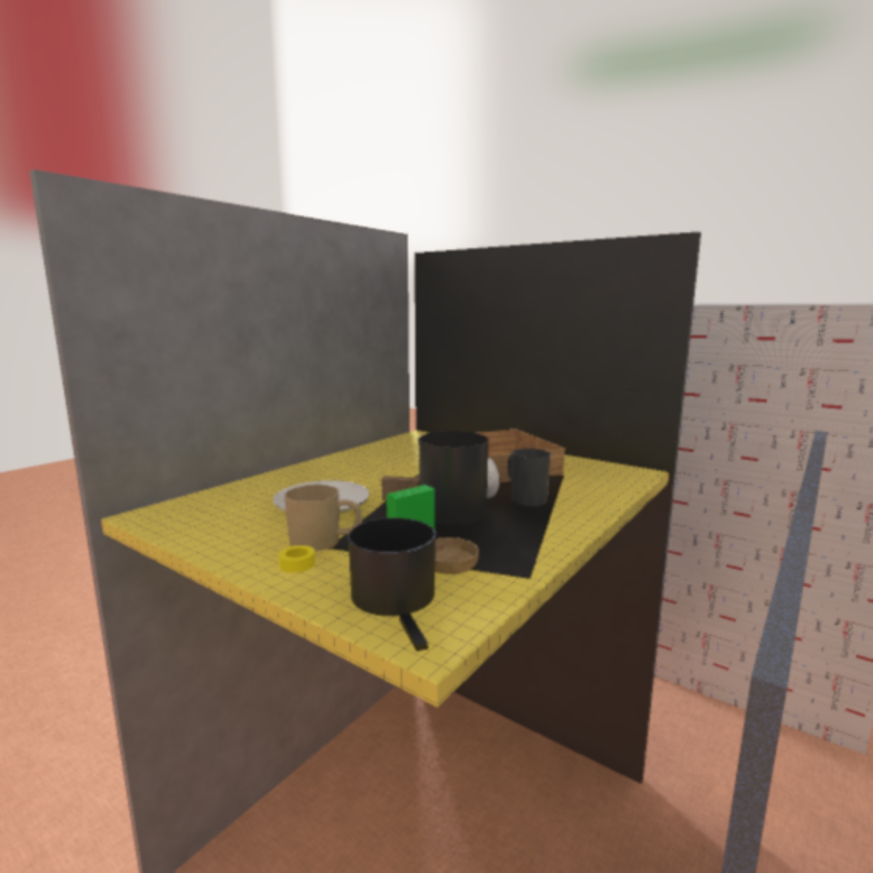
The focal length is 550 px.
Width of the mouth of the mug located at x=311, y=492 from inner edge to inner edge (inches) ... 3.1
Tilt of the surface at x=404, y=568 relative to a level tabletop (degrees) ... 89
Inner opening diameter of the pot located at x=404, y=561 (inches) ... 4.2
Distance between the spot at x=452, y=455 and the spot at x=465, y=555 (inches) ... 6.9
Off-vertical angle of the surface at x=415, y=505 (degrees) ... 0
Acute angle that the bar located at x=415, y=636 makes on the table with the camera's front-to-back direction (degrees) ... 21
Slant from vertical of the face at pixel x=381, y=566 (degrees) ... 1
